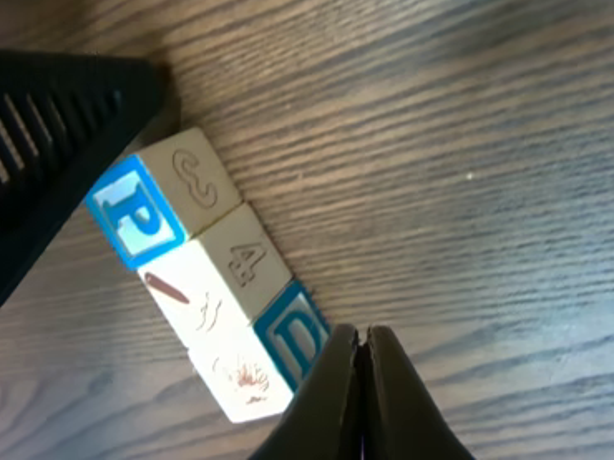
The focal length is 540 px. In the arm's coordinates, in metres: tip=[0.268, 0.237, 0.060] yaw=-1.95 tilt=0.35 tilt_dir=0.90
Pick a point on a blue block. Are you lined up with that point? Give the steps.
Blue block: at (289, 326)
Going straight down, the gripper lands at: (440, 206)
Gap right in the picture ≈ -0.044 m
Gap up in the picture ≈ -0.042 m
Picture right, in the arm's axes = (cos(yaw), sin(yaw)) = (cos(-1.95), sin(-1.95)) = (-0.370, -0.929)
Picture up, in the arm's axes = (-sin(yaw), cos(yaw)) = (0.929, -0.370)
Move = gap right × picture right + gap up × picture up = -0.044 × (-0.370, -0.929) + (-0.042) × (0.929, -0.370) = (-0.023, 0.056) m
New position = tip + move = (0.268, 0.237) + (-0.023, 0.056) = (0.245, 0.293) m
Distance to move = √((-0.023)² + 0.056²) = 0.061 m
Lined up (within 0.02 m)? 0.061 ≥ 0.02, so no
